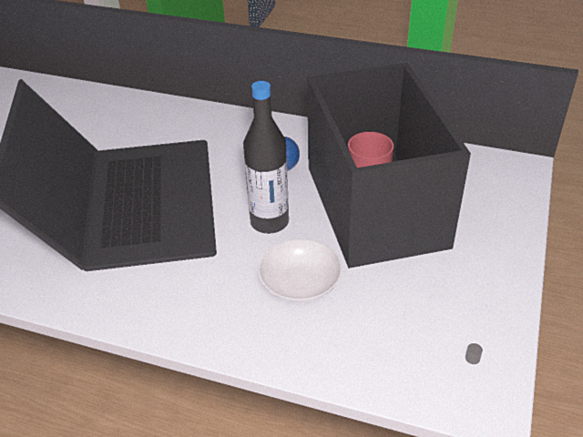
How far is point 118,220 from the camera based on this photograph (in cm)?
132.7

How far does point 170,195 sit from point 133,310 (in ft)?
0.95

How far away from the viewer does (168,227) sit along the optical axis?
1.31 meters

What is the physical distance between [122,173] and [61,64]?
57.9 centimetres

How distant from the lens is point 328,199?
4.280 feet

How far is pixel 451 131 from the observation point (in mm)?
1162

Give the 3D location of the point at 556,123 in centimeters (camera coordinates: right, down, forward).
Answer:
(57.5, -20.7, 149.6)

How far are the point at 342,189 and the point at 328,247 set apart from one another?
0.376ft

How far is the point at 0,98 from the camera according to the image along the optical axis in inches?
66.33

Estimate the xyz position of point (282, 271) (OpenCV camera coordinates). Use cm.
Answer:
(-1.5, 9.5, 122.9)

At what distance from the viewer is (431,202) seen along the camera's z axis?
3.844 ft

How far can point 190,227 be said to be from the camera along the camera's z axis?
1.31 metres

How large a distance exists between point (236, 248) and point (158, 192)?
224 millimetres

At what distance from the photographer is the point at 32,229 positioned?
3.810ft

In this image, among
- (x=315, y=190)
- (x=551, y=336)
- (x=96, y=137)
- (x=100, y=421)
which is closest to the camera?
(x=315, y=190)

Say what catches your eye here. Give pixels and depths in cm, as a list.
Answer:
- laptop (104,192): 139.2 cm

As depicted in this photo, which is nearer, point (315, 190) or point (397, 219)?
point (397, 219)

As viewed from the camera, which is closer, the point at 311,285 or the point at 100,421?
the point at 311,285
